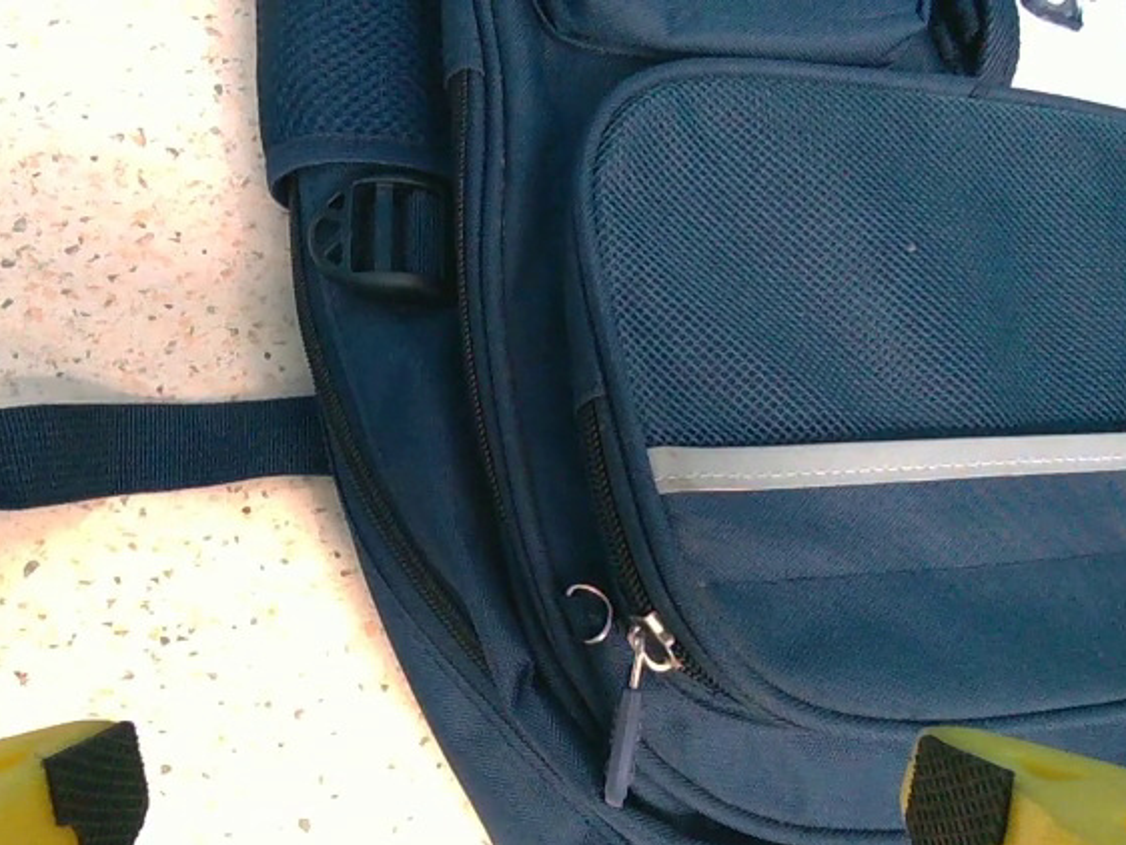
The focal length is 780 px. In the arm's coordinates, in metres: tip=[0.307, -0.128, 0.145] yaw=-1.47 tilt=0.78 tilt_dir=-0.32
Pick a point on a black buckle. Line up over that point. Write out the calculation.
Black buckle: at (377, 237)
Where the gripper would land: (340, 702)
Gap right in the picture: about -0.004 m
Gap up in the picture: about 0.117 m
Picture right, in the arm's axes = (cos(yaw), sin(yaw)) = (cos(-1.47), sin(-1.47)) = (0.101, -0.995)
Picture up, in the arm's axes = (-sin(yaw), cos(yaw)) = (0.995, 0.101)
Move = gap right * picture right + gap up * picture up = -0.004 * (0.101, -0.995) + 0.117 * (0.995, 0.101) = (0.116, 0.016) m
New position = tip + move = (0.307, -0.128) + (0.116, 0.016) = (0.423, -0.112) m
Length of the move = sqrt(0.116^2 + 0.016^2) = 0.117 m
Lined up before moving (within 0.02 m)? 0.117 >= 0.02, so no
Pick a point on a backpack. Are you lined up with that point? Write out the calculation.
Backpack: at (828, 301)
Where the gripper would land: (340, 702)
Gap right in the picture: about 0.094 m
Gap up in the picture: about 0.095 m
Picture right, in the arm's axes = (cos(yaw), sin(yaw)) = (cos(-1.47), sin(-1.47)) = (0.101, -0.995)
Picture up, in the arm's axes = (-sin(yaw), cos(yaw)) = (0.995, 0.101)
Move = gap right * picture right + gap up * picture up = 0.094 * (0.101, -0.995) + 0.095 * (0.995, 0.101) = (0.104, -0.084) m
New position = tip + move = (0.307, -0.128) + (0.104, -0.084) = (0.411, -0.212) m
Length of the move = sqrt(0.104^2 + (-0.084)^2) = 0.134 m
Lined up (within 0.02 m)? 0.134 >= 0.02, so no
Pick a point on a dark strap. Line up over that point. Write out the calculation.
Dark strap: at (107, 451)
Where the gripper would land: (340, 702)
Gap right in the picture: about -0.065 m
Gap up in the picture: about 0.064 m
Picture right, in the arm's axes = (cos(yaw), sin(yaw)) = (cos(-1.47), sin(-1.47)) = (0.101, -0.995)
Picture up, in the arm's axes = (-sin(yaw), cos(yaw)) = (0.995, 0.101)
Move = gap right * picture right + gap up * picture up = -0.065 * (0.101, -0.995) + 0.064 * (0.995, 0.101) = (0.057, 0.071) m
New position = tip + move = (0.307, -0.128) + (0.057, 0.071) = (0.364, -0.057) m
Length of the move = sqrt(0.057^2 + 0.071^2) = 0.091 m
Lined up before moving (within 0.02 m)? 0.091 >= 0.02, so no
